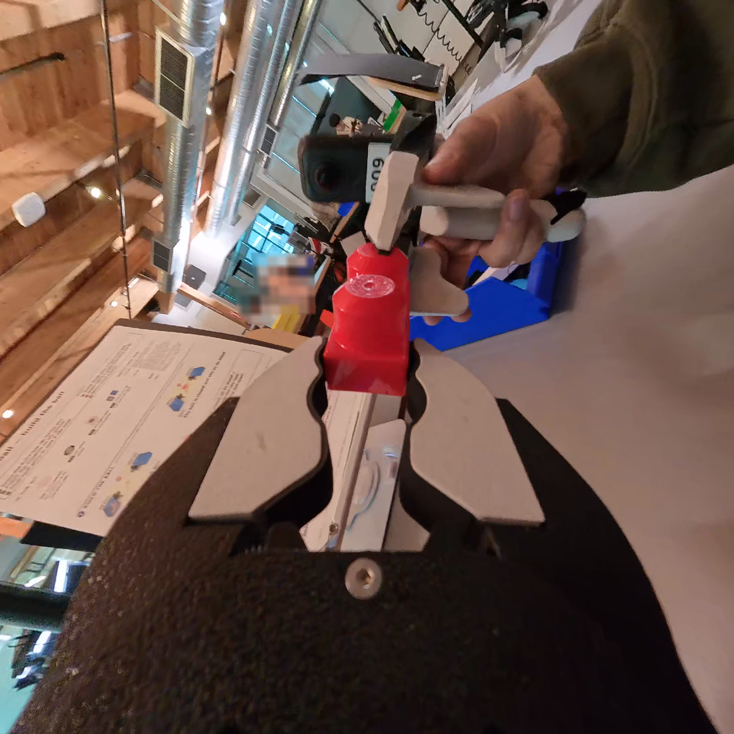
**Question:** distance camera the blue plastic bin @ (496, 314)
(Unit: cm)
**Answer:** Maybe 37.6cm.

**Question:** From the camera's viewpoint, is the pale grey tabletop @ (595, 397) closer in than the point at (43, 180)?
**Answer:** yes

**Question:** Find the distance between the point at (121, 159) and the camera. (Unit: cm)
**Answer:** Approximately 399.9cm.

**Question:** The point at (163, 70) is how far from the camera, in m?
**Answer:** It's 2.941m away.

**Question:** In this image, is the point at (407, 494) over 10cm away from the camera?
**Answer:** no

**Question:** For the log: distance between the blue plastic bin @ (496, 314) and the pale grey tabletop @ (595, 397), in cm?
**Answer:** My estimate is 14.4cm.

